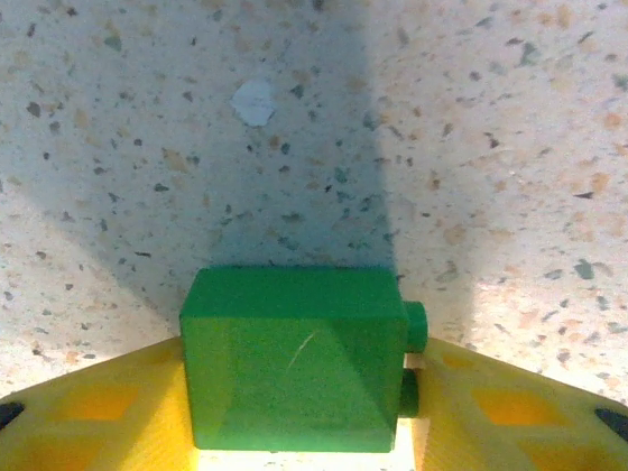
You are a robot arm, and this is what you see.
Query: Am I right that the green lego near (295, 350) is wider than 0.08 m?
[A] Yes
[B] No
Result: [B]
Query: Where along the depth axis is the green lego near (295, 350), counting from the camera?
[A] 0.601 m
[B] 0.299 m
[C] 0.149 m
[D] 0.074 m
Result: [D]
